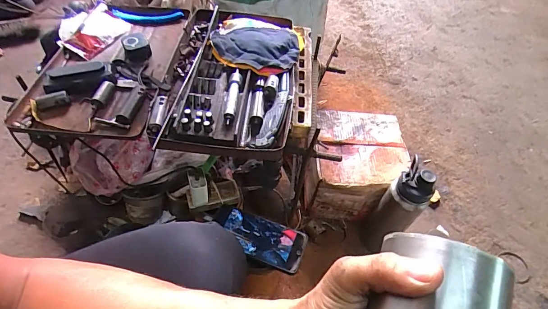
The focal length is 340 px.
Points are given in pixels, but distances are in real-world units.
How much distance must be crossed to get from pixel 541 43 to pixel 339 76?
965 millimetres

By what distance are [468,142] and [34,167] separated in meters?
1.251

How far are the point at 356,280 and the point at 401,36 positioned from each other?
4.642ft

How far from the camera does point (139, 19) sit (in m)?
0.705

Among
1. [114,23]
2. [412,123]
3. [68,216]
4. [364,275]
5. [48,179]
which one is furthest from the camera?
[412,123]

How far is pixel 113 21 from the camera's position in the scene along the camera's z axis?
70.3 centimetres

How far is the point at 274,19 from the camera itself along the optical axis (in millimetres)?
696

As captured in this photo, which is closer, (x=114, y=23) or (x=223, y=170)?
(x=114, y=23)

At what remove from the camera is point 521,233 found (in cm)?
88.2

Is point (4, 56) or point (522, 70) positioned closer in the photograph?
point (4, 56)

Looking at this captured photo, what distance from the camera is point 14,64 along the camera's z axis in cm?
115.3

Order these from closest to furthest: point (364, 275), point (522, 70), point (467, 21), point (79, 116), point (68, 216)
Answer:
1. point (364, 275)
2. point (79, 116)
3. point (68, 216)
4. point (522, 70)
5. point (467, 21)

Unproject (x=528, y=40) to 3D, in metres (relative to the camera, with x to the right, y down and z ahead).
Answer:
(1.075, -0.478, 1.428)

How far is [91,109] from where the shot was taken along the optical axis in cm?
53.8

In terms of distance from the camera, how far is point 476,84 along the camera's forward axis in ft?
4.113

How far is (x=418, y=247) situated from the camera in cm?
20.2

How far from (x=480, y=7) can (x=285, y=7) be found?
1233mm

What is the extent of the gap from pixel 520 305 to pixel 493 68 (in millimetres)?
917

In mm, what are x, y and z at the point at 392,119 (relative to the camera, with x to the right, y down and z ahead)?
(296, -87, 845)

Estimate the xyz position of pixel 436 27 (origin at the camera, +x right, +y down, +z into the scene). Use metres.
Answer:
(0.702, -0.548, 1.467)

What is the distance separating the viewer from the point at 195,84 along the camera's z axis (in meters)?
0.556

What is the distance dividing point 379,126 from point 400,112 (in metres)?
0.350

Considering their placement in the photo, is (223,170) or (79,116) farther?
(223,170)
